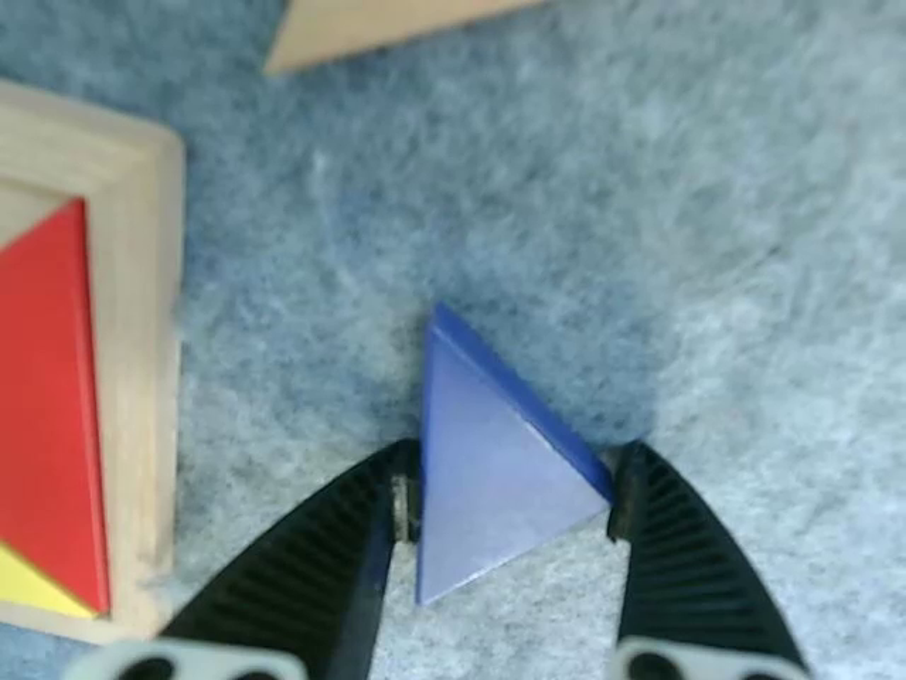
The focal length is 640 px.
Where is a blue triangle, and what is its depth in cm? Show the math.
Pixel: (494, 461)
Opposite edges: (421, 453), (600, 459)
Size in the image = sqrt((600 - 421)**2 + (459 - 453)**2) = 179 px
Actual size ~ 3.1 cm
Depth = focal length * actual size / size in the image = 640 * 3.1 / 179 = 11.1 cm
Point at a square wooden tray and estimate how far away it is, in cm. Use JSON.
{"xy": [135, 183], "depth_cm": 8.6}
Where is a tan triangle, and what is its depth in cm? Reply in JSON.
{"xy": [368, 21], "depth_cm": 7.2}
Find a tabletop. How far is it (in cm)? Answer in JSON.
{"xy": [709, 213], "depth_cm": 8.9}
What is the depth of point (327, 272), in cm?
10.0
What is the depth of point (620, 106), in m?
0.08
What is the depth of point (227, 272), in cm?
10.2
